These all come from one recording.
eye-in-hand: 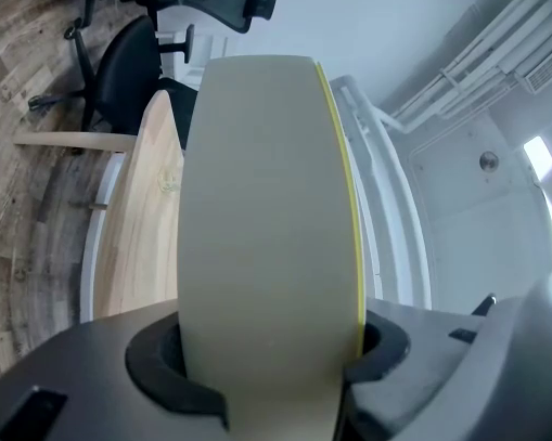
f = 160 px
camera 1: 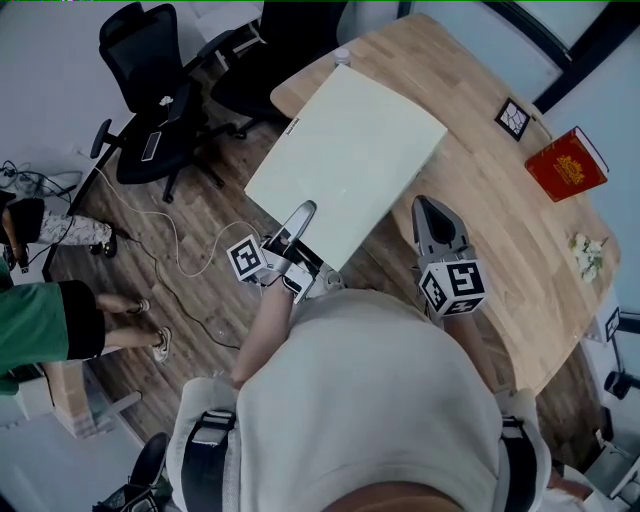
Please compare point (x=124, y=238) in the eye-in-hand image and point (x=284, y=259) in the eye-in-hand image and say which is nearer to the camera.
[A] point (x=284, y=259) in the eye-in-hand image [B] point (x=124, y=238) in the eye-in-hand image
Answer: [A]
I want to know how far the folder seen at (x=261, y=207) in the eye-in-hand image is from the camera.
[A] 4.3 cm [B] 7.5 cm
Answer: [B]
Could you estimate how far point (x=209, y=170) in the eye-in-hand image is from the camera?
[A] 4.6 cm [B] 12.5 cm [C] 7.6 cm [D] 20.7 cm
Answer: [C]
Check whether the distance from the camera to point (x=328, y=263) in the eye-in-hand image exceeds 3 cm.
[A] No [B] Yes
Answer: [B]
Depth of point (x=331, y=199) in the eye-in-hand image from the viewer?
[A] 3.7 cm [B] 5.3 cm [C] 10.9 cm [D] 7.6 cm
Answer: [D]
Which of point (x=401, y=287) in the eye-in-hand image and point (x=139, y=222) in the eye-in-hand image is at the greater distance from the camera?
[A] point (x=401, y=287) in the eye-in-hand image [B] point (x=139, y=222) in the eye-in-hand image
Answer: [A]
